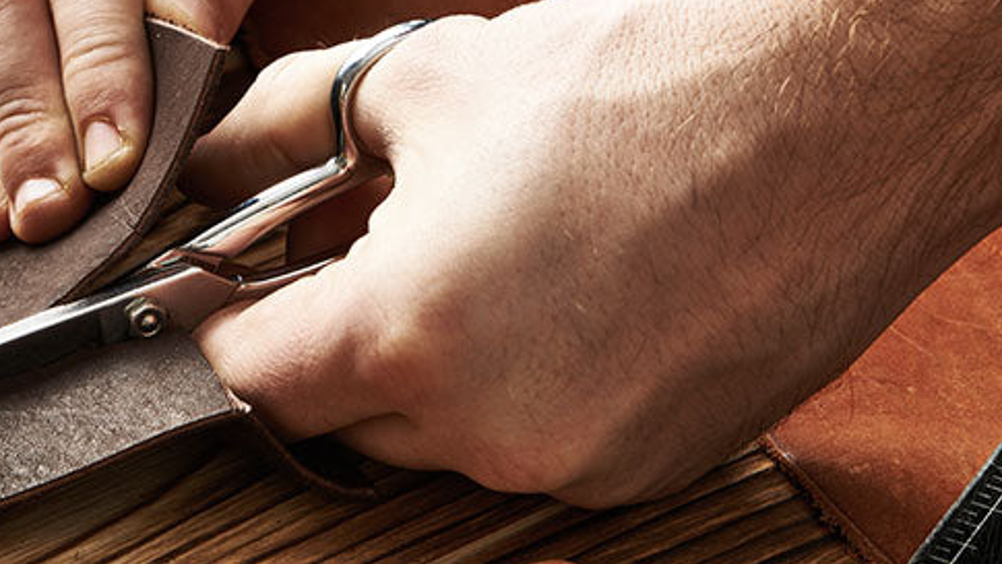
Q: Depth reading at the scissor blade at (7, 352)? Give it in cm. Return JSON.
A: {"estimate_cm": 55}
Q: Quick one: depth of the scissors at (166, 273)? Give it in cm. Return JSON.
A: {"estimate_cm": 56}
